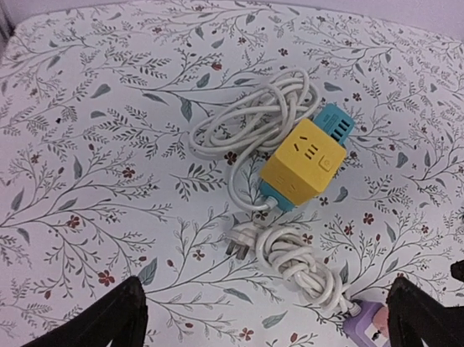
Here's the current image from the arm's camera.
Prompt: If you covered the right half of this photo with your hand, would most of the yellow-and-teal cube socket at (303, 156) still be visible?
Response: no

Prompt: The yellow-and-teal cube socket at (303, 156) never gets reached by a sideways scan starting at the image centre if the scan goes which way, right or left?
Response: left

